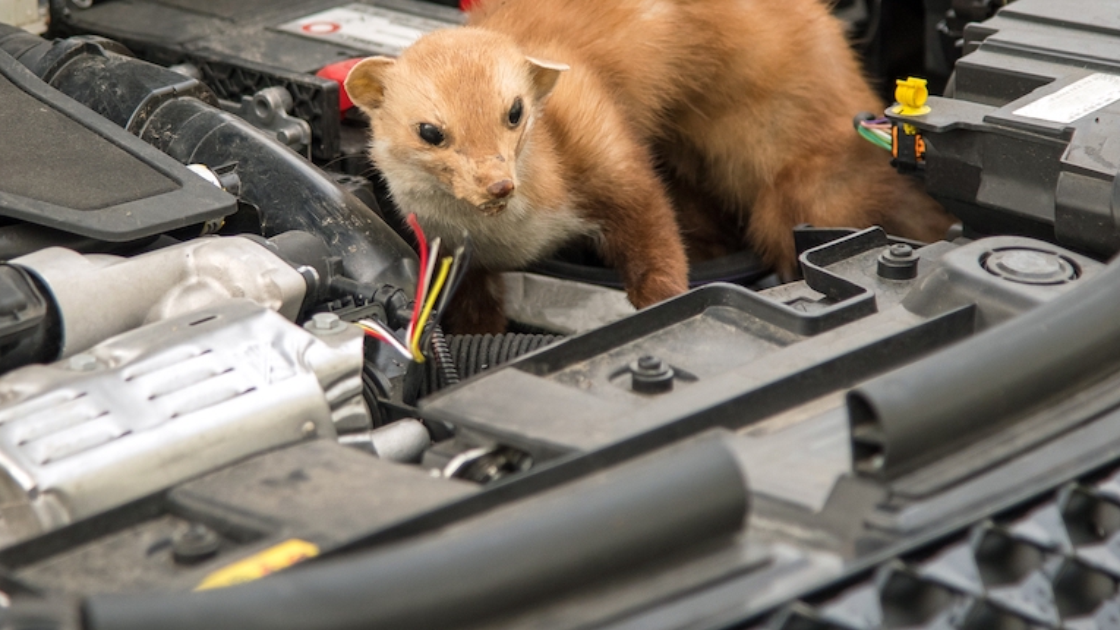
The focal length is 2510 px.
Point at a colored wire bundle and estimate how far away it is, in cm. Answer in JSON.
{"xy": [432, 286], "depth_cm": 136.4}
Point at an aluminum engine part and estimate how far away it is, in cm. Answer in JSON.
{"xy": [109, 425], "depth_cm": 110.6}
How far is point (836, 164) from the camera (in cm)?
161.9
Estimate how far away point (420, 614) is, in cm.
94.2
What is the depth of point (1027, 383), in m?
1.066
